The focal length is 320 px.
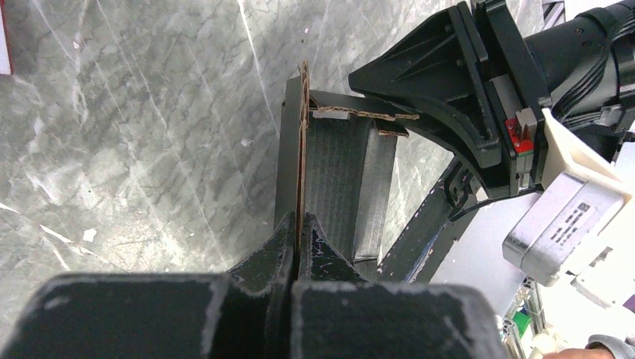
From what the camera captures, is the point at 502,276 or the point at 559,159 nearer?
the point at 559,159

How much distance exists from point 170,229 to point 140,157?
0.053 metres

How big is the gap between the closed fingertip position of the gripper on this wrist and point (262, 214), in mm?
118

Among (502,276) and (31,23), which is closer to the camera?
(31,23)

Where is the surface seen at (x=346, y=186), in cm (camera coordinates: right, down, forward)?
(2.1, 0.4, 22.9)

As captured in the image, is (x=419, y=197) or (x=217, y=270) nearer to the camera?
(x=217, y=270)

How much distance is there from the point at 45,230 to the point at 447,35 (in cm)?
26.2

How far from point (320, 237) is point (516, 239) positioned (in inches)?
3.38

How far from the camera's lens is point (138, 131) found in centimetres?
19.3

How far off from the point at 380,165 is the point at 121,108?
169 millimetres

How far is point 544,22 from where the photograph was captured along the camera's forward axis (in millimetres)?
504

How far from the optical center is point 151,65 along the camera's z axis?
18.9 centimetres

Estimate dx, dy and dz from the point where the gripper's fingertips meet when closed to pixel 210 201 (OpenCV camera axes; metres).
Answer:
(-0.070, -0.003, 0.082)

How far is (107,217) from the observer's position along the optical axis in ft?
0.635

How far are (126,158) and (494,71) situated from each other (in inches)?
8.58

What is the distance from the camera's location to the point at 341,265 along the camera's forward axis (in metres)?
0.087

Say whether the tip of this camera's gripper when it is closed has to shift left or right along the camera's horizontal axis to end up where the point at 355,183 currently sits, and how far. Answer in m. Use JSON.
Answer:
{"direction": "right", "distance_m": 0.033}

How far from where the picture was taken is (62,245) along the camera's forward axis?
0.183 metres

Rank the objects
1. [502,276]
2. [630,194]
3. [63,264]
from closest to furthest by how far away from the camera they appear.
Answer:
[630,194] → [63,264] → [502,276]

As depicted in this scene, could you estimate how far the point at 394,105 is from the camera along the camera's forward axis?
22.0cm

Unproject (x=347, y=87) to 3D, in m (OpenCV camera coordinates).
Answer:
(0.027, -0.082, 0.284)

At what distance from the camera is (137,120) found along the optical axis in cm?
19.1

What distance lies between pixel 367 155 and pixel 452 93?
0.067m

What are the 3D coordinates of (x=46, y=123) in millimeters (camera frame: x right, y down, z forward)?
(-141, -30, 166)

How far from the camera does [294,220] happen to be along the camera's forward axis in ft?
0.432

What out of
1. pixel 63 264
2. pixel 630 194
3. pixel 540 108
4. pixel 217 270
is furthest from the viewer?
pixel 217 270

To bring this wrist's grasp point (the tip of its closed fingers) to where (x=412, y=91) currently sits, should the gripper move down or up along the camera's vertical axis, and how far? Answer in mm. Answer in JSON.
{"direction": "up", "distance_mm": 74}
